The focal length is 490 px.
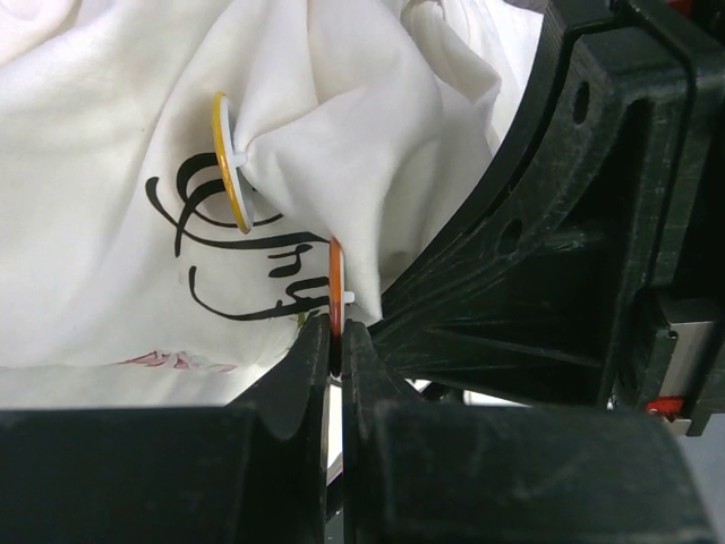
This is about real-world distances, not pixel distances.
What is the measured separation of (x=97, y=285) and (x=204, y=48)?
7.8 cm

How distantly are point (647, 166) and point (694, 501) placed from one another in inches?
2.80

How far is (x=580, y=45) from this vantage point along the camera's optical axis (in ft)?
0.299

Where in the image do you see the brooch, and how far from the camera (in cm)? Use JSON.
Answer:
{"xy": [334, 283], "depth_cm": 13.4}

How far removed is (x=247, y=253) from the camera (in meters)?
0.164

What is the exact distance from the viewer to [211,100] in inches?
5.97

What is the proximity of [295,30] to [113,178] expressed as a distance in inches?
2.86

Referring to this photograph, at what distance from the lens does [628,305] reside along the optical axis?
111 millimetres

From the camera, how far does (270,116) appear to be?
0.474 feet

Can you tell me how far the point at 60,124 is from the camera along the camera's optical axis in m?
0.131

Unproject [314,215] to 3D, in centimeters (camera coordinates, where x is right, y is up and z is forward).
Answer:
(-1.4, 1.6, 14.1)

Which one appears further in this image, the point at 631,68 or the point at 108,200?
the point at 108,200

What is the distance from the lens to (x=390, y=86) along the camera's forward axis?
0.454ft

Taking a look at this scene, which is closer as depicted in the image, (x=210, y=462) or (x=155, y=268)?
(x=210, y=462)

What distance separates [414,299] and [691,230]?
68 mm

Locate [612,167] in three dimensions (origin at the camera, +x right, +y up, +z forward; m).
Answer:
(0.048, 0.020, 0.096)

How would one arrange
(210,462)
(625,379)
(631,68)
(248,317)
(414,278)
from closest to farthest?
(210,462), (631,68), (625,379), (414,278), (248,317)

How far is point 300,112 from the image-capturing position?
147 millimetres
